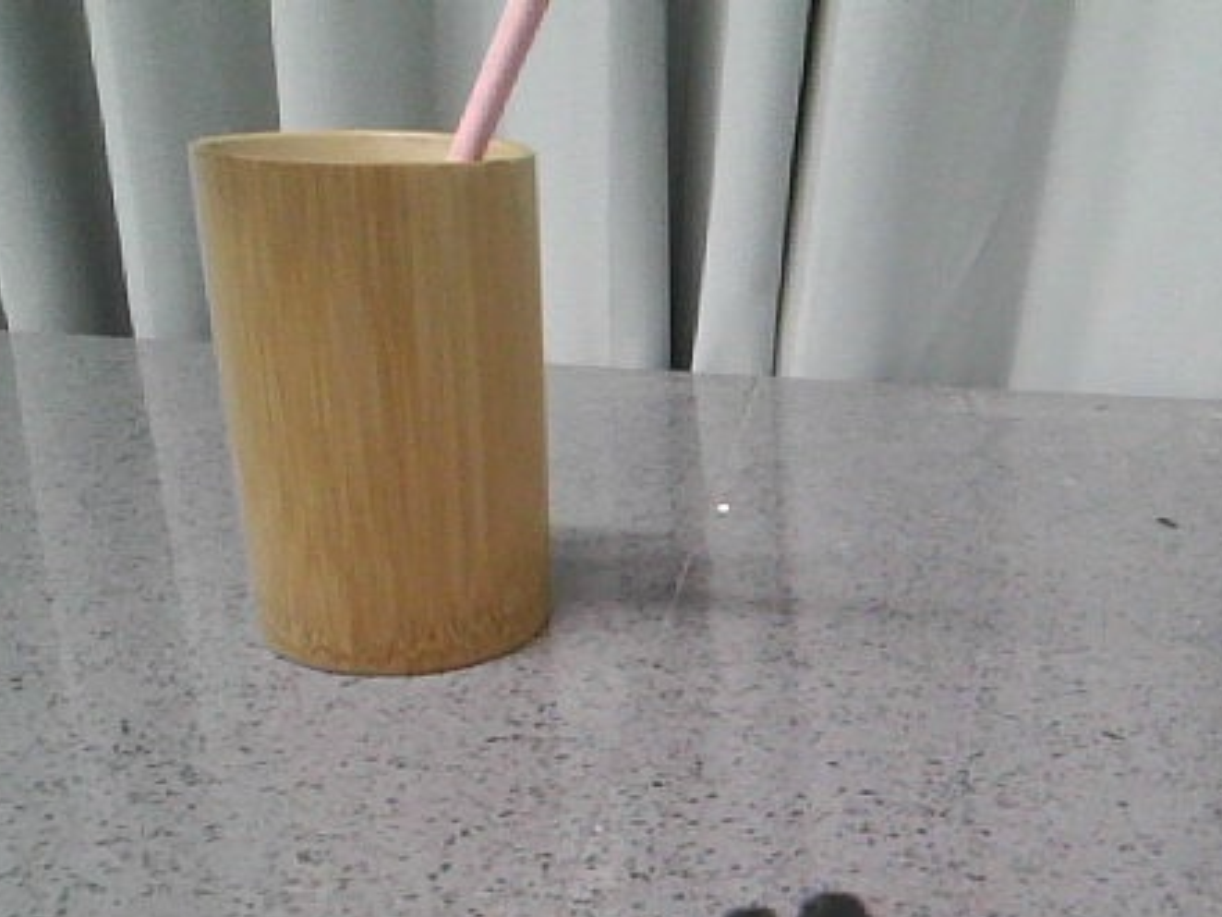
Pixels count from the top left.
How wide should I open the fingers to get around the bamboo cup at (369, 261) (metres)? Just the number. 0.08
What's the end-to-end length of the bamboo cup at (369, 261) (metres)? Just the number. 0.15
